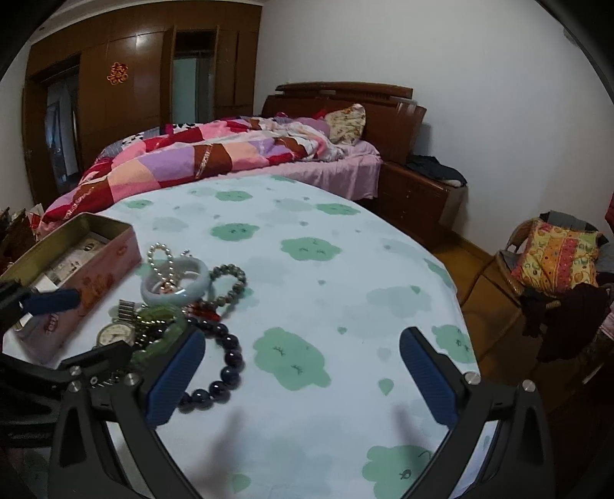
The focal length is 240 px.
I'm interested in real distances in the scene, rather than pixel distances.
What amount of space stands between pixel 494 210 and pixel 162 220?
6.113 feet

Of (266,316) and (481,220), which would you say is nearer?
(266,316)

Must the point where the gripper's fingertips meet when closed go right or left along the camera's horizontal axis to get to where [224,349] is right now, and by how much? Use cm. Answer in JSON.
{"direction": "left", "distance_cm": 6.1}

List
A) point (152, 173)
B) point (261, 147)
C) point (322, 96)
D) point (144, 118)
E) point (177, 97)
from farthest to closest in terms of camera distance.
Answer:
1. point (177, 97)
2. point (144, 118)
3. point (322, 96)
4. point (261, 147)
5. point (152, 173)

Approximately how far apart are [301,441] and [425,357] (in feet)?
0.32

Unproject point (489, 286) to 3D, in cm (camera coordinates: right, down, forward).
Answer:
(124.8, 16.3, 117.0)

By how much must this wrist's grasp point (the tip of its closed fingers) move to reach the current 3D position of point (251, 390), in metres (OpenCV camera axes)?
(-0.035, 0.054, 0.016)

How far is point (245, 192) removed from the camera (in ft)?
1.36

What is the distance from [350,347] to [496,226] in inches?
69.65

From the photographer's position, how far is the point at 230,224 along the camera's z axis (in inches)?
12.95

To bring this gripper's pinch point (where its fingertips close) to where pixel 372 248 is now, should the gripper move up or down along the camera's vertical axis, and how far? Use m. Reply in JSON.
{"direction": "up", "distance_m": 0.054}

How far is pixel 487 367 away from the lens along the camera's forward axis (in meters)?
0.73

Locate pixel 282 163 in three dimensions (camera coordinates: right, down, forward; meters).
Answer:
(-0.091, -0.522, 1.172)

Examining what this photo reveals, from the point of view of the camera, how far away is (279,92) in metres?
2.48

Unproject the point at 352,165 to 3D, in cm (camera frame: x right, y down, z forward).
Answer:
(33.4, -60.3, 136.1)

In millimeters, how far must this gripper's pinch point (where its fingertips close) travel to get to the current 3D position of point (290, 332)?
67

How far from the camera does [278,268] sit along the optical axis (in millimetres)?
259

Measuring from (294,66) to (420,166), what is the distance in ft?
7.01

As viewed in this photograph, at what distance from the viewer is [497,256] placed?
0.70 metres

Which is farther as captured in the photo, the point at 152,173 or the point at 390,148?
the point at 390,148

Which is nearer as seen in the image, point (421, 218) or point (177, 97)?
point (421, 218)

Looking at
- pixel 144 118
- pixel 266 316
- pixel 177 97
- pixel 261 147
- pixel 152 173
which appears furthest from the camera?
pixel 177 97

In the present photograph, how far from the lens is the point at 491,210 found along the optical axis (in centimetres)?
123.6

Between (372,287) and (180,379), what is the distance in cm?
20.0

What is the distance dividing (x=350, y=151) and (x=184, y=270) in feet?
5.00

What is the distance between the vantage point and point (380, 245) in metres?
0.29

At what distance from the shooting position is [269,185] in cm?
44.5
